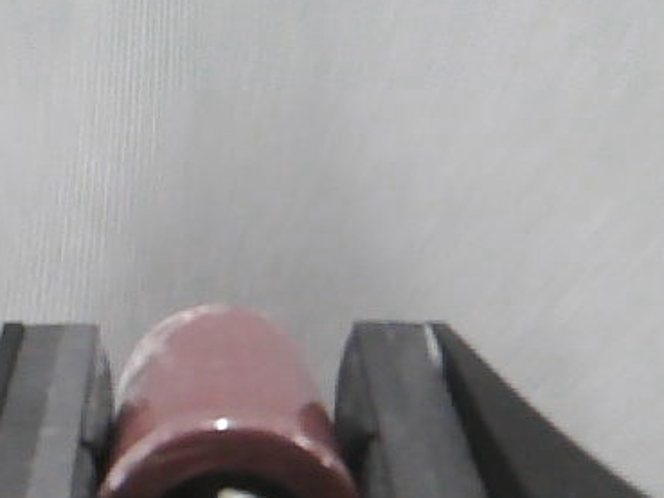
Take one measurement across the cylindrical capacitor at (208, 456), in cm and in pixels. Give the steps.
Actual size ~ 2.4 cm
Edge pixels: (112, 456), (339, 456)
Size in the image = 339 - 112 = 227 px
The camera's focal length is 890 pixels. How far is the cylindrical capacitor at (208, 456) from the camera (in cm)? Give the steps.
Depth = focal length * actual size / size in the image = 890 * 2.4 / 227 = 9.4 cm
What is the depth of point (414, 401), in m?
0.096
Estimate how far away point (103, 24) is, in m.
0.335
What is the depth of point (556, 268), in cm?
28.2
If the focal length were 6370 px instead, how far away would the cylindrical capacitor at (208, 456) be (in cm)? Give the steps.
Depth = focal length * actual size / size in the image = 6370 * 2.4 / 227 = 67.3 cm
